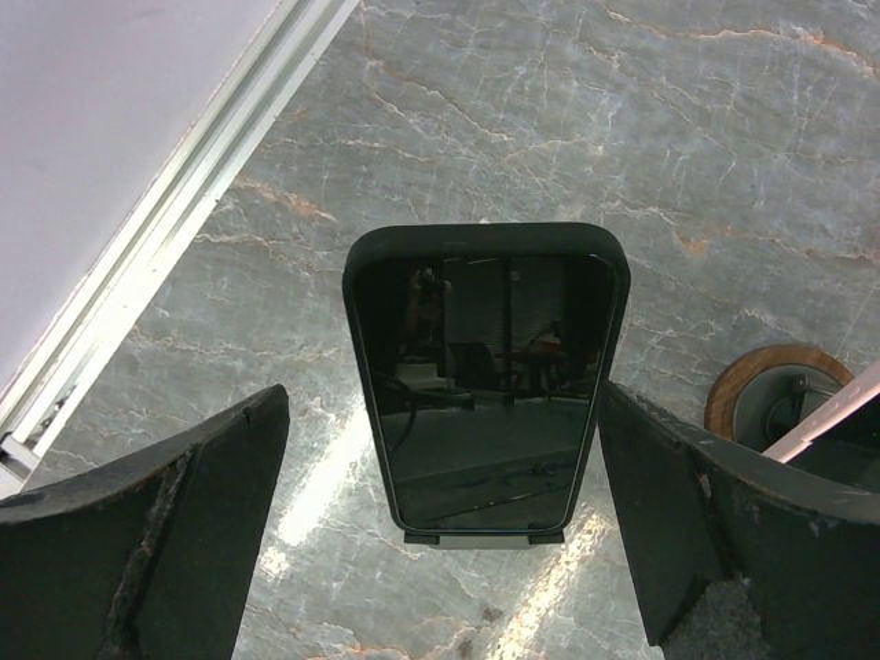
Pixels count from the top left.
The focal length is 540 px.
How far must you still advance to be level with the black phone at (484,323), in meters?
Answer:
0.015 meters
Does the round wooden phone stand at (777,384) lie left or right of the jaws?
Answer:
right
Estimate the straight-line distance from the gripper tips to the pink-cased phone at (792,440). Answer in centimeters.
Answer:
18.3 centimeters
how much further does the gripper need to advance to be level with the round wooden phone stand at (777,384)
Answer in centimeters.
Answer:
9.1 centimeters
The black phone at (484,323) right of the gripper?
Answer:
yes
